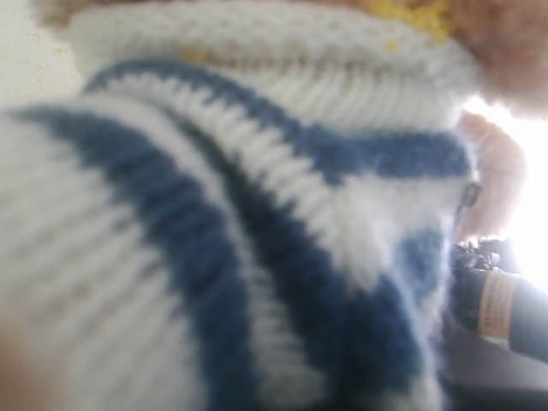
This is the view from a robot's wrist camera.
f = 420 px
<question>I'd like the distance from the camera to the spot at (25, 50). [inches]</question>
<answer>13.7 in</answer>
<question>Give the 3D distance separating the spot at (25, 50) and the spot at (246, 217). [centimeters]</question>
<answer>36.6 cm</answer>
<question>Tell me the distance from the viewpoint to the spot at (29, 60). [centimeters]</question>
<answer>34.8 cm</answer>
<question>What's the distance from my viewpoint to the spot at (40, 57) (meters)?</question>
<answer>0.360 m</answer>
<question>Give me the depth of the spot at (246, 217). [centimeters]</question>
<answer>6.3 cm</answer>
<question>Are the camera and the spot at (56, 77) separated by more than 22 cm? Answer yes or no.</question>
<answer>yes</answer>
